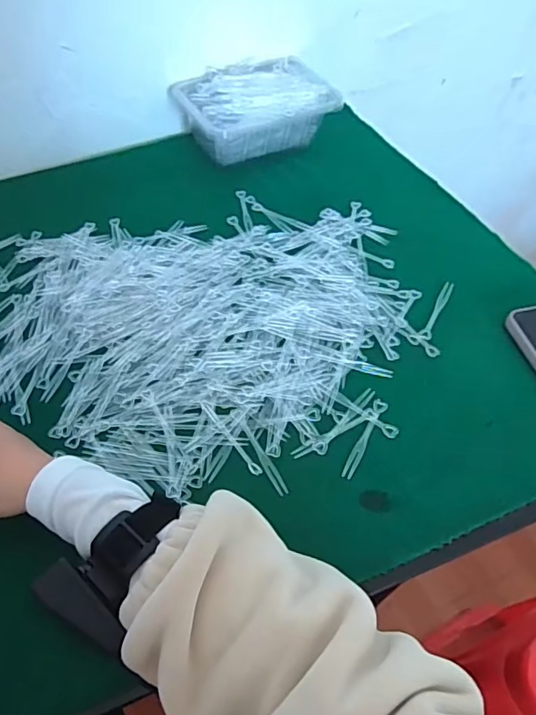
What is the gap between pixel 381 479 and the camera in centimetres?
42.8

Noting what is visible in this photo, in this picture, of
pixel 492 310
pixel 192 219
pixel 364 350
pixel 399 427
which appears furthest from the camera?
pixel 192 219

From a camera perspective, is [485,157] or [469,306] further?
[485,157]

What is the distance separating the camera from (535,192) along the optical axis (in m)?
1.197

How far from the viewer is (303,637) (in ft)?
0.869

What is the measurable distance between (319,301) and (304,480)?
0.645ft

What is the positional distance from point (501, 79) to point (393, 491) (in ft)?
2.608

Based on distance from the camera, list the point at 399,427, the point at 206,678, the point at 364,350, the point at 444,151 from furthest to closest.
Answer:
the point at 444,151, the point at 364,350, the point at 399,427, the point at 206,678

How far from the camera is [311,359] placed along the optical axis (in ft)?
1.632

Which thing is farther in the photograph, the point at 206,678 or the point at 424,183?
the point at 424,183

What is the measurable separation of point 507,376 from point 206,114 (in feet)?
1.443

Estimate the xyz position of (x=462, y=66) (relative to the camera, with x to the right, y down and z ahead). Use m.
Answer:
(0.272, -0.411, 0.917)

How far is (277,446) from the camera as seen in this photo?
43.4 centimetres

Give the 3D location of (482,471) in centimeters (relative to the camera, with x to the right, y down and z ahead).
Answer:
(17.2, 9.8, 44.7)

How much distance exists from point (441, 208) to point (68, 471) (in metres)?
0.530

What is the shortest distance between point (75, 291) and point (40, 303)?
0.037 metres

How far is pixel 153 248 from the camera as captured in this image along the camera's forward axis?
0.570 meters

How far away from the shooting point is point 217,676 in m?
0.264

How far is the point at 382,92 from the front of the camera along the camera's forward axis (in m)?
0.871

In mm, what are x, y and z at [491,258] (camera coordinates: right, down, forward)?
(226, -94, 616)

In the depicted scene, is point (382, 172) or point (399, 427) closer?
point (399, 427)

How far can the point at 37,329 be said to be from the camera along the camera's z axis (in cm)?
49.0

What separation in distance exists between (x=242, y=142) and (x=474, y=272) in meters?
0.298
